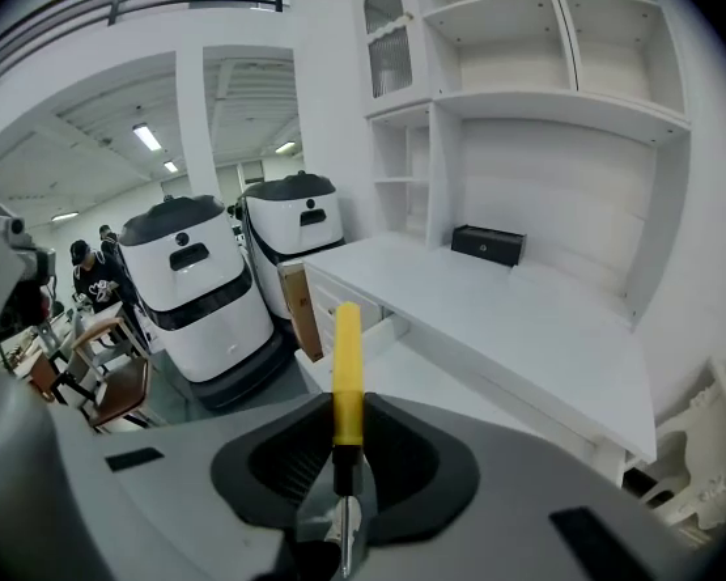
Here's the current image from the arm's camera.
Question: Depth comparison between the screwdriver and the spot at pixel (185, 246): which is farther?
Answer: the spot at pixel (185, 246)

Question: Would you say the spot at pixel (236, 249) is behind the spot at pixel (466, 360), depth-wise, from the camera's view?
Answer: yes

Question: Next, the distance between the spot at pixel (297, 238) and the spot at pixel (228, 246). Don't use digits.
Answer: fourteen inches

